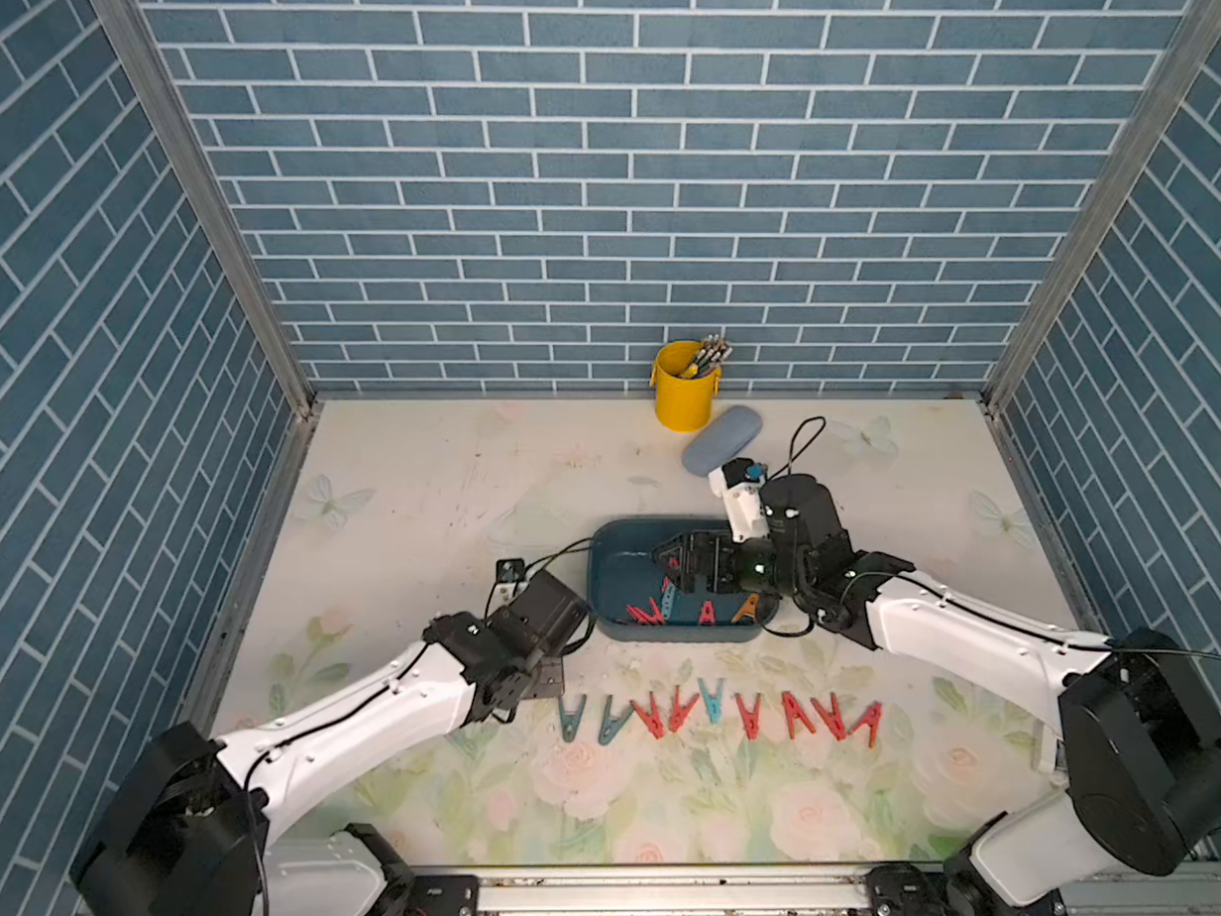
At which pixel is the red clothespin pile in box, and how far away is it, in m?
(709, 612), 0.961 m
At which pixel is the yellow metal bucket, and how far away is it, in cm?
(685, 403), 117.0 cm
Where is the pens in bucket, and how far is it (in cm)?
(714, 351), 105.7 cm
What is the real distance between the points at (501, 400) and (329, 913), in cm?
82.4
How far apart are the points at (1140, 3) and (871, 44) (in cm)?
29.5
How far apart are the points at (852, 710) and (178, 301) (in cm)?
99.4
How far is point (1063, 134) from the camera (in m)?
0.930
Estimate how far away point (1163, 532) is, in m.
0.898
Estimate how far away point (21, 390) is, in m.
0.678
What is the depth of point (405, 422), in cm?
119.9
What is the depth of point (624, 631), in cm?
94.8
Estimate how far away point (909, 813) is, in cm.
82.6
